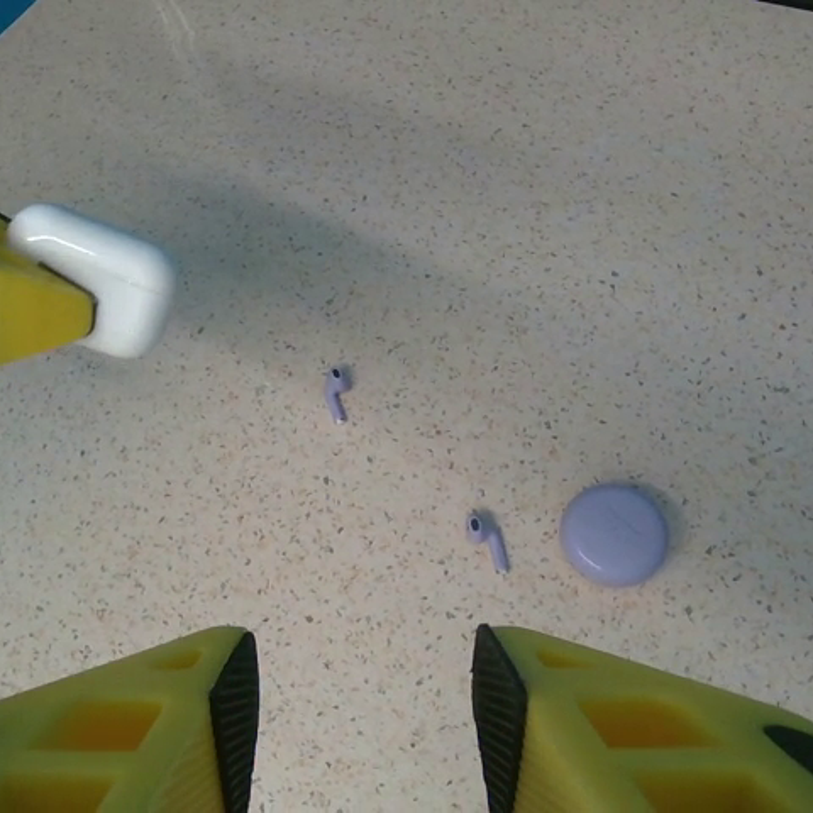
> Is the round lavender disc in the direction the gripper goes when it moves left in the camera image?
No
> If x increases rightward in the image, is the image x of the lavender earbud at (x=339, y=385) minus the image x of the round lavender disc positive or negative?
Negative
